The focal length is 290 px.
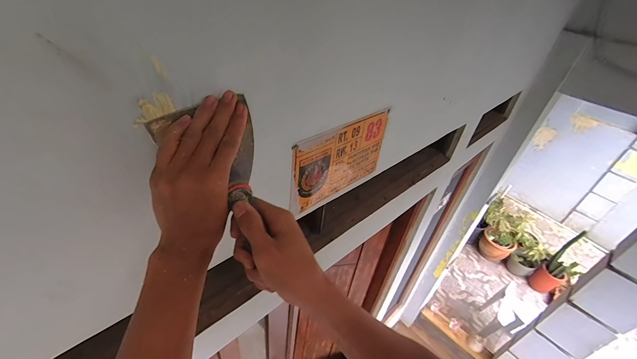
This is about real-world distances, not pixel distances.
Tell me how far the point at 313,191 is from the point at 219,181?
0.877 feet

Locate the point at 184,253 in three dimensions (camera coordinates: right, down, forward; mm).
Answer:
(-125, 70, 269)

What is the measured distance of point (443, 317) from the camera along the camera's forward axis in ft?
8.143

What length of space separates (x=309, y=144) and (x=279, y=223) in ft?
0.607

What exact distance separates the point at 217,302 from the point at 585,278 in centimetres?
184.1

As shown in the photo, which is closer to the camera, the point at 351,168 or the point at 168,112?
the point at 168,112

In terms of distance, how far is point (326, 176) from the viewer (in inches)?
20.64

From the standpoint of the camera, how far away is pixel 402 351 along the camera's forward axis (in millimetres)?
312

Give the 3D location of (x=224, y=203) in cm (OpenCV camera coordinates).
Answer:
(-9.2, 2.4, 28.1)

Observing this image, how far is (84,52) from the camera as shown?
211 mm

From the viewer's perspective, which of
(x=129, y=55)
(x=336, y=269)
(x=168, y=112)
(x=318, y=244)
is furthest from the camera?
(x=336, y=269)

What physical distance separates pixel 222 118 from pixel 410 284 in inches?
91.92

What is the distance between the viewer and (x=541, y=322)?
1.726 m

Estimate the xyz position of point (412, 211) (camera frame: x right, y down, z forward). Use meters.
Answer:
(0.421, 0.144, 1.284)

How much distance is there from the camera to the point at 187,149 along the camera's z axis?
26.8 centimetres

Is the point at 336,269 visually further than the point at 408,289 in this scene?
No

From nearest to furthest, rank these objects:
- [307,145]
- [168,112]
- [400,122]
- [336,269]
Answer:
[168,112] < [307,145] < [400,122] < [336,269]

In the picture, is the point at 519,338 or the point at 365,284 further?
the point at 519,338

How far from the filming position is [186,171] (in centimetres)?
25.9

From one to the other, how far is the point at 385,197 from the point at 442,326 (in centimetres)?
215.7

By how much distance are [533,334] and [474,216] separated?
0.813 metres

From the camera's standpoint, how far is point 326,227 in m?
0.716

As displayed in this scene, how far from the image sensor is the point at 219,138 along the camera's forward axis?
281 mm
